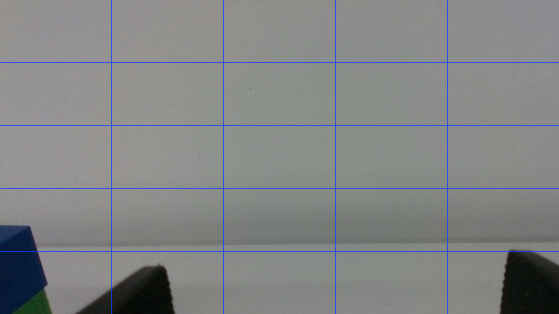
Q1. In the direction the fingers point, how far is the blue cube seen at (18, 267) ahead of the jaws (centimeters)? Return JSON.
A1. {"result_cm": 17.8}

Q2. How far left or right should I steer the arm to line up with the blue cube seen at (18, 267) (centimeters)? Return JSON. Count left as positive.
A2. {"left_cm": 22.0}

